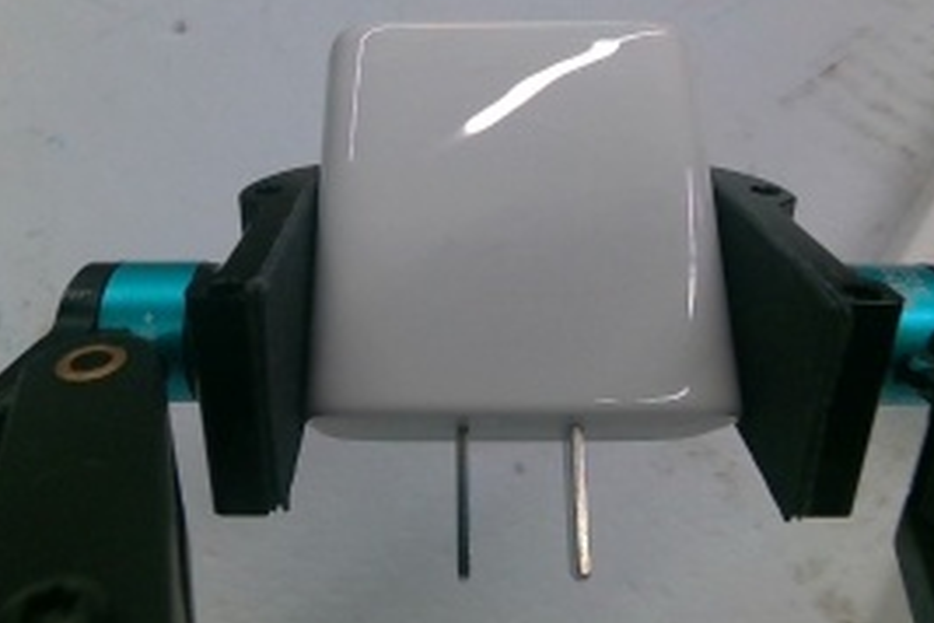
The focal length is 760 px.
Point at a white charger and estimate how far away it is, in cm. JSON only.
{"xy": [526, 313], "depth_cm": 9.0}
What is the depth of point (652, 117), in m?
0.099
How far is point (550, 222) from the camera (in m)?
0.094
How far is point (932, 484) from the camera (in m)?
0.070
